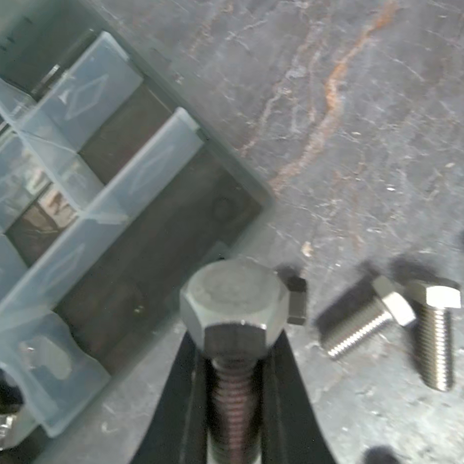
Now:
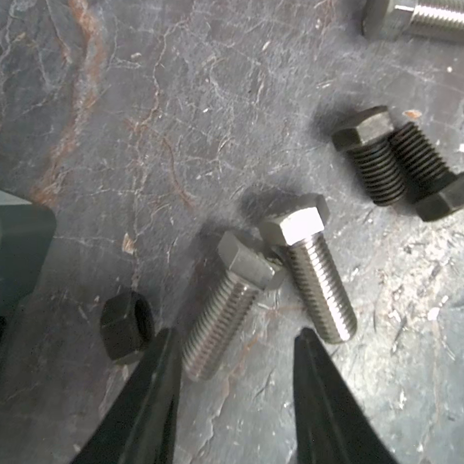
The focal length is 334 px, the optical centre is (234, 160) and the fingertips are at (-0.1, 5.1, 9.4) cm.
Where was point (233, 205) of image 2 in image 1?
[387, 260]
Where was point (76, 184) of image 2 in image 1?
[287, 195]
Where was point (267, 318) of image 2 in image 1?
[383, 347]
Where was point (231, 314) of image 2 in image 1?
[367, 330]
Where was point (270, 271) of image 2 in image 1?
[411, 316]
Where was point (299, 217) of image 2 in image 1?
[442, 290]
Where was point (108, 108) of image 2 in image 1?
[326, 158]
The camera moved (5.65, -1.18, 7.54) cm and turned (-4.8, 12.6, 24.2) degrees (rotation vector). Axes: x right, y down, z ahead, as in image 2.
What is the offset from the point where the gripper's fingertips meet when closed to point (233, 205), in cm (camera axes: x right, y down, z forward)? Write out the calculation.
Match in image 1: (387, 260)
Lens distortion: small
Corrected for the turn = (387, 260) rotated by (4.8, -12.6, -24.2) degrees = (324, 174)
Shift in x = 324 - 233 = 91 px
Pixels from centre = 324 - 234 = 90 px
Depth = (focal length * move right - pixels from centre * move ahead) / shift = (334 * 5.65 - 90 * 7.54) / 91 = (1887.1 - 678.6) / 91 = 1208.5 / 91 = 13.3 cm
Right of the camera = (x - centre x) * depth / focal length = (233 - 234) * 13.3 / 334 = 0.0 cm
Down from the camera = (y - centre y) * depth / focal length = (205 - 160) * 13.3 / 334 = 1.8 cm
From the fingertips = (right, down, depth) - fingertips = (0.0, 1.8, 13.3) - (-0.1, 5.1, 9.4) = (0.1, -3.3, 3.9) cm
Would closing now pinch that exact spot? no
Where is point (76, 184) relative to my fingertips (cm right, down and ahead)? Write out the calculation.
Match in image 1: (287, 195)
Lens distortion: small
Corrected for the turn = (287, 195) rotated by (4.8, -12.6, -24.2) degrees = (219, 158)
Shift in x = 219 - 76 = 143 px
Pixels from centre = 219 - 234 = -15 px
Depth = (focal length * move right - pixels from centre * move ahead) / shift = (334 * 5.65 - (-15) * 7.54) / 143 = (1887.1 - (-113.1)) / 143 = 2000.2 / 143 = 14.0 cm
Right of the camera = (x - centre x) * depth / focal length = (76 - 234) * 14.0 / 334 = -6.6 cm
Down from the camera = (y - centre y) * depth / focal length = (184 - 160) * 14.0 / 334 = 1.0 cm
From the fingertips = (right, down, depth) - fingertips = (-6.6, 1.0, 14.0) - (-0.1, 5.1, 9.4) = (-6.5, -4.1, 4.6) cm
Would closing now pinch that exact spot? no
